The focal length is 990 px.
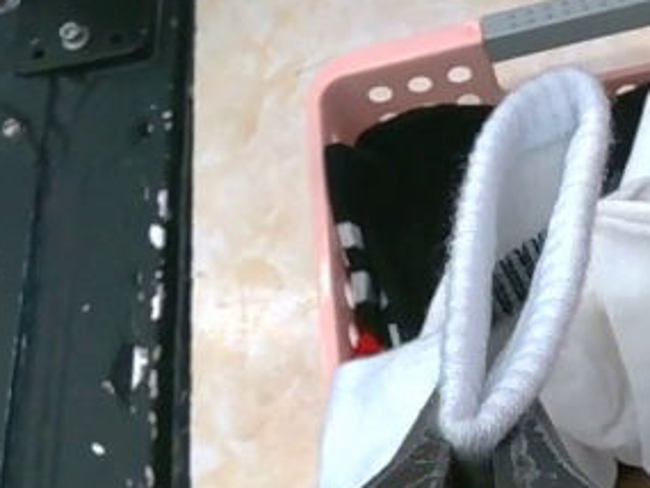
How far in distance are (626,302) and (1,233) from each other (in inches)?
12.41

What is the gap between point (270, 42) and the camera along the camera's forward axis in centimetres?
48.6

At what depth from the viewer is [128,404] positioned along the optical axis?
0.42 m

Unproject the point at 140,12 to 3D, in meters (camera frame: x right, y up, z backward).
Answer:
(-0.087, 0.112, -0.507)

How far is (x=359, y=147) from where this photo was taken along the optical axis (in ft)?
1.19

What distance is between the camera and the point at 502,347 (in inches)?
5.31

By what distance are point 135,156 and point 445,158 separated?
17.7 centimetres

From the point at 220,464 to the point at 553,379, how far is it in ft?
0.55

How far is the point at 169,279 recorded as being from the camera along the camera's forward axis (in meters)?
0.44

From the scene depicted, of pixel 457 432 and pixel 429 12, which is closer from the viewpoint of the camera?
pixel 457 432

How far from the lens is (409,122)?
1.190 feet

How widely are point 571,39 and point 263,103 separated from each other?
17.3cm

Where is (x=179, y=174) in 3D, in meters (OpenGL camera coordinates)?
(-0.064, 0.032, -0.475)

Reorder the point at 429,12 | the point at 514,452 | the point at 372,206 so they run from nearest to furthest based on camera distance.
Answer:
the point at 514,452, the point at 372,206, the point at 429,12

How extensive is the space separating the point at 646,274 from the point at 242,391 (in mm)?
204

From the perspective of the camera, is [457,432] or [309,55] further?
[309,55]

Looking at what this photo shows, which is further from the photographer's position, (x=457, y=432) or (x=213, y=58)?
(x=213, y=58)

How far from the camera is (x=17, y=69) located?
515mm

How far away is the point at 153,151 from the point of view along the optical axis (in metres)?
0.47

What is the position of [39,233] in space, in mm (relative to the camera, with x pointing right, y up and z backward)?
(-123, 4, -470)

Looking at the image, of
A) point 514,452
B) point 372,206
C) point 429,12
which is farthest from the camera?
point 429,12

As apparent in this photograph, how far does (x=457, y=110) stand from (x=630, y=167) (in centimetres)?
7.0

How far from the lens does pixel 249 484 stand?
38.5 centimetres
